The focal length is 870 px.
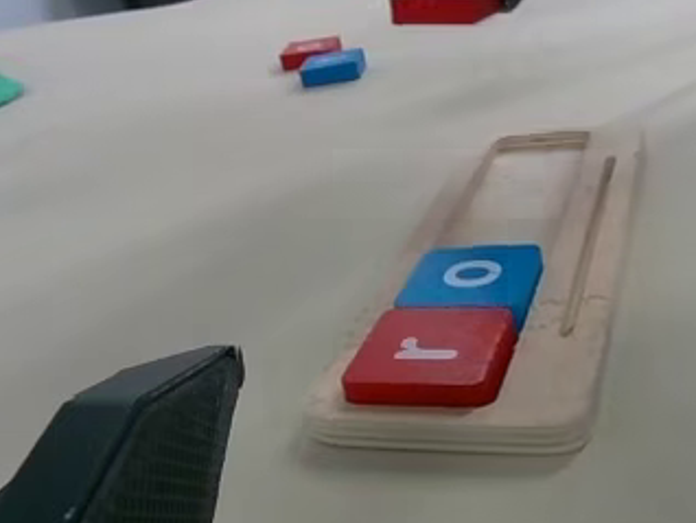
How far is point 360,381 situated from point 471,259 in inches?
2.19

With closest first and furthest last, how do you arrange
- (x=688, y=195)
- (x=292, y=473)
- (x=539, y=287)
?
1. (x=292, y=473)
2. (x=539, y=287)
3. (x=688, y=195)

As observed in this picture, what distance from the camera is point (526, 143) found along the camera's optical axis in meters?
0.30

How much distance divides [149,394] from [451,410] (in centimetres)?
10.1

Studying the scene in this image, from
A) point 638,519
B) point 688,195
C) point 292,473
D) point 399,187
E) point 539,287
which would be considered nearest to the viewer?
point 638,519

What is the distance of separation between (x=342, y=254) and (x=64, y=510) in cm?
20.1

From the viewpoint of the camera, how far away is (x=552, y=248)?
22.8 cm

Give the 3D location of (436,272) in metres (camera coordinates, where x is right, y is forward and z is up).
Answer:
(0.023, 0.218, -0.003)

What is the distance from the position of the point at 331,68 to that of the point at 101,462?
397 mm

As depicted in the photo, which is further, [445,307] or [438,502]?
[445,307]

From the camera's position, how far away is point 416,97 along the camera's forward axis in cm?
40.0

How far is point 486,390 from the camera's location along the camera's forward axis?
171mm

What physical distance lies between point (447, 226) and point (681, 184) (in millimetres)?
76

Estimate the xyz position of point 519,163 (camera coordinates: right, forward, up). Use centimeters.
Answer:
(5.8, 28.9, 3.3)

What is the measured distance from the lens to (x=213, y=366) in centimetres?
9.7

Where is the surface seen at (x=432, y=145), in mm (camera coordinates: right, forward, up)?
(33, 336, 45)

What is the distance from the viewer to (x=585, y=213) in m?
0.24

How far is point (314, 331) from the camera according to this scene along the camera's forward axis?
0.23 metres

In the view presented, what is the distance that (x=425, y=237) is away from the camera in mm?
249

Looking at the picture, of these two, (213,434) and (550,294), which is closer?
(213,434)

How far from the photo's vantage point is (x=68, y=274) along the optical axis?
0.29m
